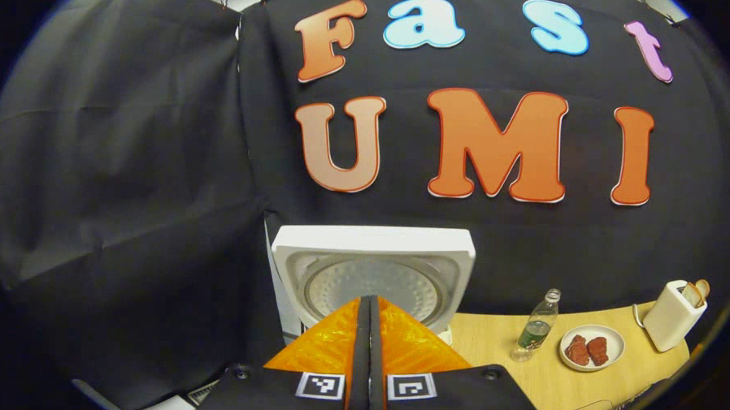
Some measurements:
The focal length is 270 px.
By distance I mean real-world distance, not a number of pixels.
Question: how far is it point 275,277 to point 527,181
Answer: 105.8 centimeters

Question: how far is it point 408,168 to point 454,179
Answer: 13.0 centimeters

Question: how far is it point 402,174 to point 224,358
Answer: 104.4 centimeters

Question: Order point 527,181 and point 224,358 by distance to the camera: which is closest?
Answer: point 527,181

